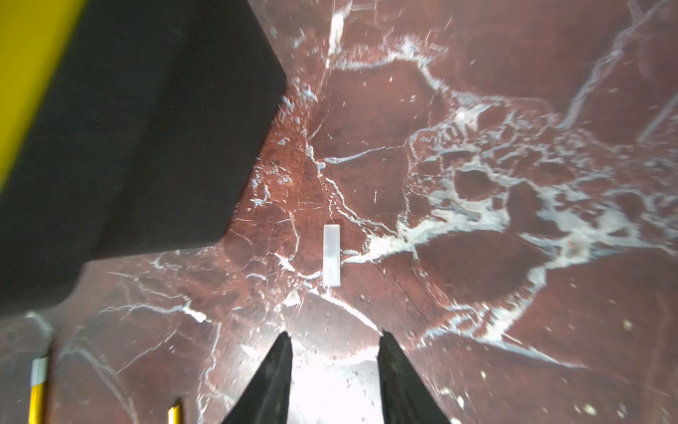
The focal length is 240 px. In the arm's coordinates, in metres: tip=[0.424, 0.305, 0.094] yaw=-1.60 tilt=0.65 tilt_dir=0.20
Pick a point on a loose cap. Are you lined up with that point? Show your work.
Loose cap: pixel (332, 255)
Going straight down, the gripper lands at: (352, 303)
Offset right in the picture ≈ -0.014 m
Offset up in the picture ≈ 0.032 m
Picture right, in the arm's axes = (cos(yaw), sin(yaw)) = (cos(-1.60), sin(-1.60)) = (-0.029, -1.000)
Picture up, in the arm's axes = (-sin(yaw), cos(yaw)) = (1.000, -0.029)
Move = offset right · picture right + offset up · picture up = -0.014 · (-0.029, -1.000) + 0.032 · (1.000, -0.029) = (0.032, 0.013) m
New position = tip + move = (0.424, 0.305) + (0.032, 0.013) = (0.456, 0.318) m
Length of the move = √(0.032² + 0.013²) = 0.035 m
Lined up (within 0.02 m)? 0.035 ≥ 0.02, so no
